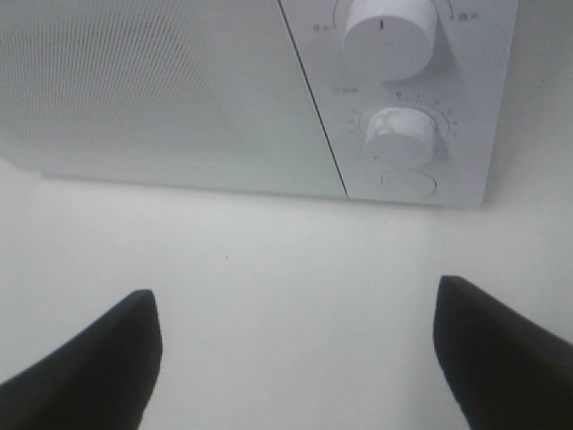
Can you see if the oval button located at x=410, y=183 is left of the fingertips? No
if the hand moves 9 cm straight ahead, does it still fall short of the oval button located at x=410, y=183 Yes
